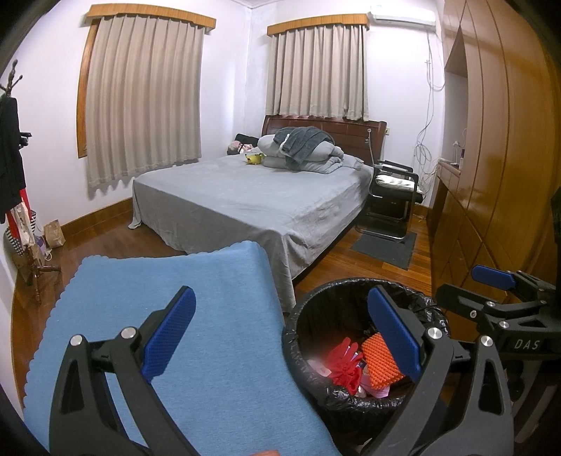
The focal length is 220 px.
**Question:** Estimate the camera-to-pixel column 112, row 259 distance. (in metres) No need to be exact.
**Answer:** Approximately 0.5 m

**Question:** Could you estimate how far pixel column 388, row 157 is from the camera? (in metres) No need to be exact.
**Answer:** Approximately 2.3 m

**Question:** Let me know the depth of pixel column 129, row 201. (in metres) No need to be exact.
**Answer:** Approximately 2.1 m

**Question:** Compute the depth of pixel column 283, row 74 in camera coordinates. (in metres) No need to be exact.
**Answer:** Approximately 2.6 m

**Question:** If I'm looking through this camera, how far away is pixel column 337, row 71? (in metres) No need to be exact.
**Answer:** Approximately 2.1 m

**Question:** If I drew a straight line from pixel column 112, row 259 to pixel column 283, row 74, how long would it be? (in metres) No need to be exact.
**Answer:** Approximately 3.2 m

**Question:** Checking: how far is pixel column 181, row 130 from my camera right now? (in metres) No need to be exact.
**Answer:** Approximately 2.4 m

